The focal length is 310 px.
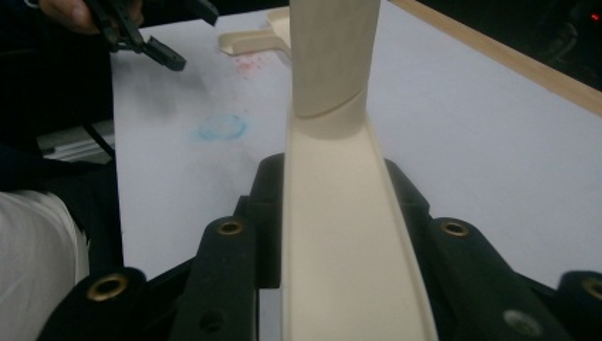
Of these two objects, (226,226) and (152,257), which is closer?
(226,226)

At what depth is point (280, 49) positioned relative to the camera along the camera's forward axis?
1.463 ft

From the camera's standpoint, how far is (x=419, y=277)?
66 millimetres

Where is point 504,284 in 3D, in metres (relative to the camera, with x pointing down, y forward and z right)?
(0.020, 0.055, 0.037)

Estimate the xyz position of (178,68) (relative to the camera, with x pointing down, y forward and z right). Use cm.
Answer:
(-10.8, 32.8, -13.0)

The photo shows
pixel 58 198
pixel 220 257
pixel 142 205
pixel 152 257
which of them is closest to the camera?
pixel 220 257

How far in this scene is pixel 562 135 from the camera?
1.057 feet

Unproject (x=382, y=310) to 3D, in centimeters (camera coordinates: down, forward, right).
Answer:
(2.8, 6.2, 1.7)

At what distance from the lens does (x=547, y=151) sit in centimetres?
30.5

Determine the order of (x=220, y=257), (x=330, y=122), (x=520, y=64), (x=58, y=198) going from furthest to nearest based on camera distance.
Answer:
(x=520, y=64)
(x=58, y=198)
(x=330, y=122)
(x=220, y=257)

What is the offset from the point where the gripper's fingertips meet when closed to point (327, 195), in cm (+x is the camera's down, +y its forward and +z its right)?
(0.0, -2.9, -0.2)

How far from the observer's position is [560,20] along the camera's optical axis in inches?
55.63

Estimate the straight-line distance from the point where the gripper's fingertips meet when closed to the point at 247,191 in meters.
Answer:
0.164

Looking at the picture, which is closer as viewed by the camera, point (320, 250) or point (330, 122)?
point (320, 250)

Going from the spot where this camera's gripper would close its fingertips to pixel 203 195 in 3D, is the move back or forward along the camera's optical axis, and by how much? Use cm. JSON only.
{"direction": "forward", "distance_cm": 15.1}

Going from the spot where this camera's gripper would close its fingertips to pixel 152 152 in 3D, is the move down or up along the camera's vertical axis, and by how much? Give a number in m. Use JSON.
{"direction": "up", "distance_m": 0.024}

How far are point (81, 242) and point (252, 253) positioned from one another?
30.1 centimetres

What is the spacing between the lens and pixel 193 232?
0.239 m

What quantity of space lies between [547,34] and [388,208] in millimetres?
1906

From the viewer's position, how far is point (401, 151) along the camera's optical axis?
0.303m

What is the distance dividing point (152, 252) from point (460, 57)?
45.4 centimetres

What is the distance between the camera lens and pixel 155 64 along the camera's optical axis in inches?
16.36

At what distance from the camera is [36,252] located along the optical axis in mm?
229

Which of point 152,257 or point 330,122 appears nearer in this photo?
point 330,122

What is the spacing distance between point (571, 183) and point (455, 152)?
3.96 inches

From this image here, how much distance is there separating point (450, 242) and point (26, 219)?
31.0 centimetres

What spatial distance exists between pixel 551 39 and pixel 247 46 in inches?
67.84
